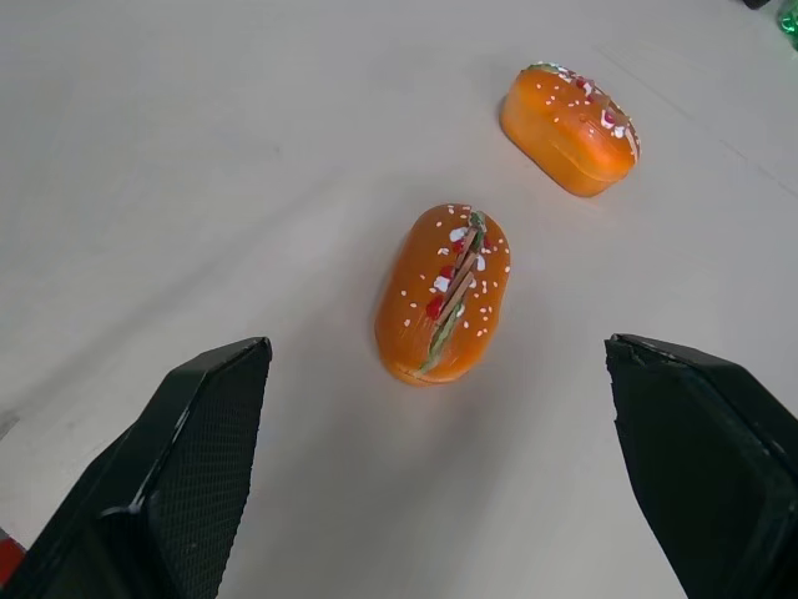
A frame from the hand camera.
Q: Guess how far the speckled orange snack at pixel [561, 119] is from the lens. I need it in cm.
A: It's roughly 26.4cm from the lens.
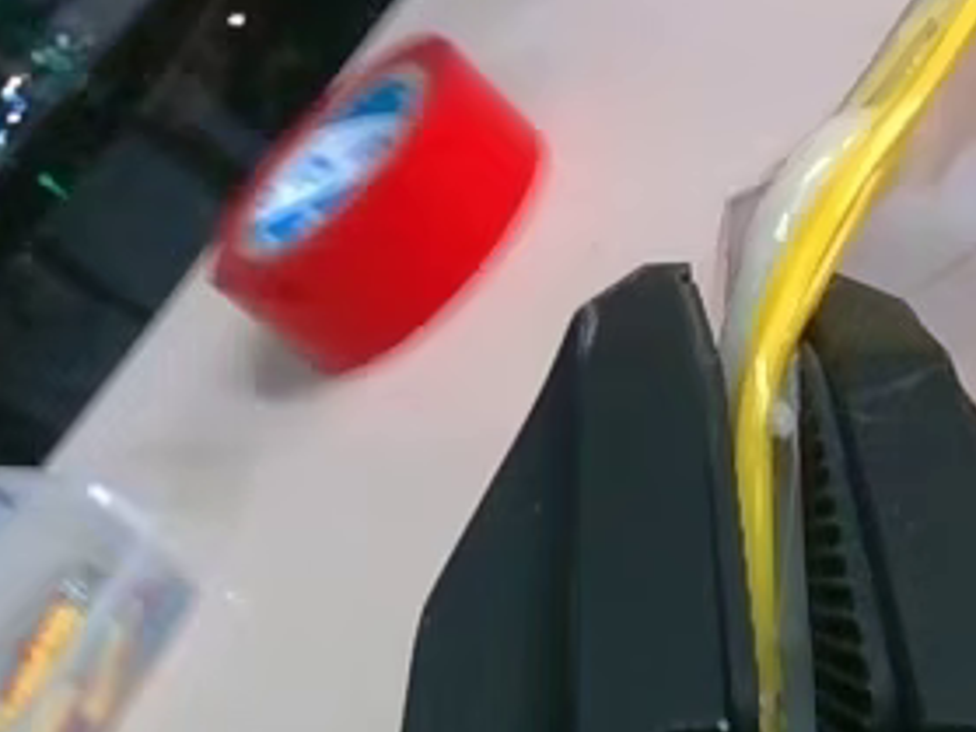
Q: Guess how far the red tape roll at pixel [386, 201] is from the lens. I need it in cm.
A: It's roughly 40.3cm from the lens.
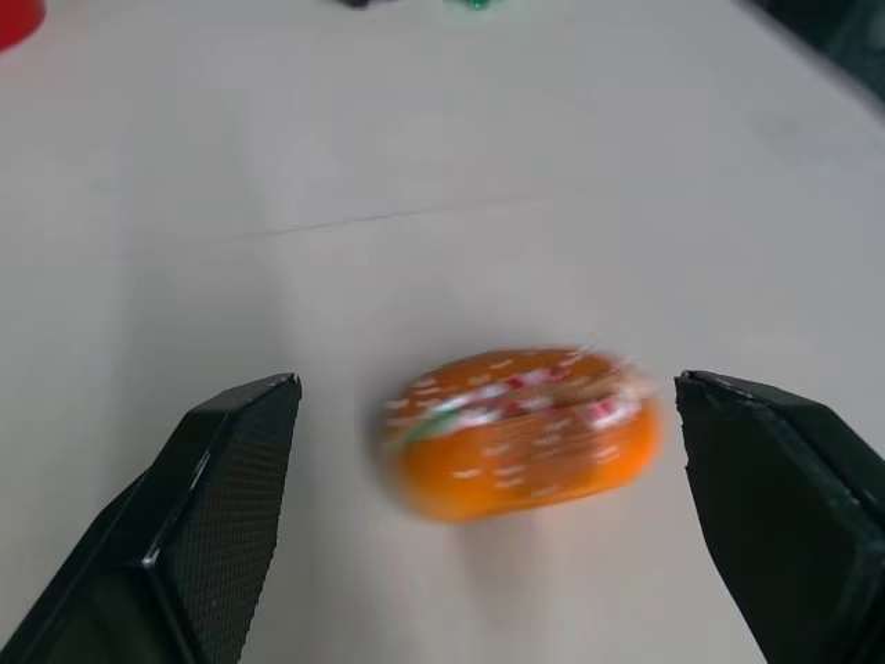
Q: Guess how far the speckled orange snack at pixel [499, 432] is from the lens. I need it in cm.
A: It's roughly 14.3cm from the lens.
